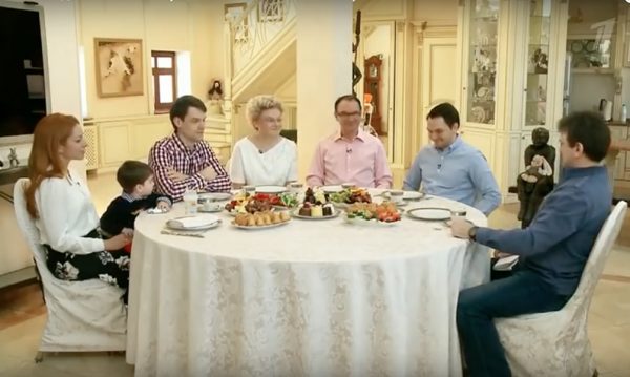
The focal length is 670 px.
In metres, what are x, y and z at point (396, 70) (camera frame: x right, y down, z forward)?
(1.14, -1.64, 9.30)

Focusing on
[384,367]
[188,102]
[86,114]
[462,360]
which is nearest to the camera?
[384,367]

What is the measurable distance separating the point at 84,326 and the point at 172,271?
3.15 ft

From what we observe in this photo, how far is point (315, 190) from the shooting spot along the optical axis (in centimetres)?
334

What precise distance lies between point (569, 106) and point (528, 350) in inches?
248

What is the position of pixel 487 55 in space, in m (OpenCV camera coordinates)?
(1.88, -1.45, 7.25)

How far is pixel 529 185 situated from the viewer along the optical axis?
5457 mm

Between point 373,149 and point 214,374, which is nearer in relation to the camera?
point 214,374

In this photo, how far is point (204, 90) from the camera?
11703mm

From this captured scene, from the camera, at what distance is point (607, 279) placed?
4.48 metres

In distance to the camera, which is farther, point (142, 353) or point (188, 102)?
point (188, 102)

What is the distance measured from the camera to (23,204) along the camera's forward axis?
301 cm

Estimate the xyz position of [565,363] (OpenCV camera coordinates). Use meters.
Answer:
(0.95, 0.66, 2.52)

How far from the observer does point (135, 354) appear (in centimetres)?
277

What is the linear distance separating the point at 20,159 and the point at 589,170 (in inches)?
131

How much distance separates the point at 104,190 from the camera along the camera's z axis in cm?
834

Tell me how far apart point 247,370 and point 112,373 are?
3.10 ft

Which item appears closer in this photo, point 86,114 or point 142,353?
point 142,353

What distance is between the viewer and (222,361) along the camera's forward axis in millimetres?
2441

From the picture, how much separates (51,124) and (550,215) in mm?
2130

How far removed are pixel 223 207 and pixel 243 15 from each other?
670cm

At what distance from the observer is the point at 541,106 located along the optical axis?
7.17 meters

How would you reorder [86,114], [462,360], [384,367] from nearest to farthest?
[384,367], [462,360], [86,114]
